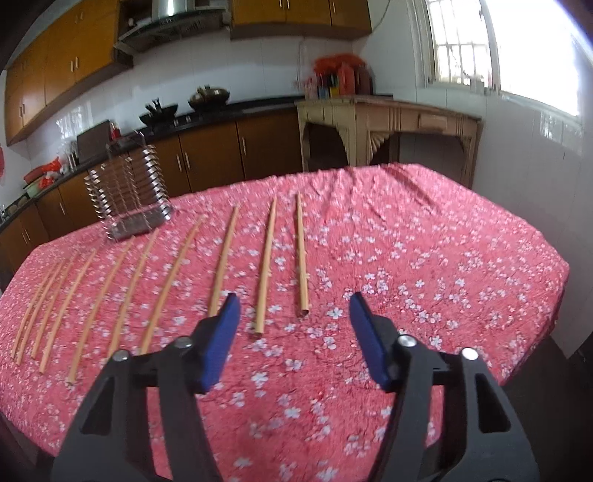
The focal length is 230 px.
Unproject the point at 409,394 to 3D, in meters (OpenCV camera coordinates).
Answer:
(0.032, 0.043, 0.048)

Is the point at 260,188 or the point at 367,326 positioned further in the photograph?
the point at 260,188

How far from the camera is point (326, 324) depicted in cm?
17.7

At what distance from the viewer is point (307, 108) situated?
3.531ft

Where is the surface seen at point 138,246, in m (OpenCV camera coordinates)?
(-0.248, 0.007, 0.296)

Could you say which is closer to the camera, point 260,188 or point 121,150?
point 260,188

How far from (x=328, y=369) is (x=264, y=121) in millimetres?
1445

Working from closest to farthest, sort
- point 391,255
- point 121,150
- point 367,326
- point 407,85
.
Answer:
point 367,326
point 391,255
point 121,150
point 407,85

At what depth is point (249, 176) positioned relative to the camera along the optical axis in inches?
57.76

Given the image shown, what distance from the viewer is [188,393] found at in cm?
5.0

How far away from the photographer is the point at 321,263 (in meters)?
0.240

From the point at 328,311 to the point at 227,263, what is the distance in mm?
128

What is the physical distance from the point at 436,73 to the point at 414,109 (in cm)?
91.3

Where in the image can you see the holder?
[128,193]

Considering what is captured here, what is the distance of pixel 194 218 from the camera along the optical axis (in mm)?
355

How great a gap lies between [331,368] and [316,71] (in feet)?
6.932

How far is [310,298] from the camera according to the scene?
201mm

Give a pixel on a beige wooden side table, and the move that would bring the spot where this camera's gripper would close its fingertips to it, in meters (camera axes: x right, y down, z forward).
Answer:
(389, 122), offset (0.339, -0.467, 0.565)

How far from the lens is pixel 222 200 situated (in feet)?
1.323
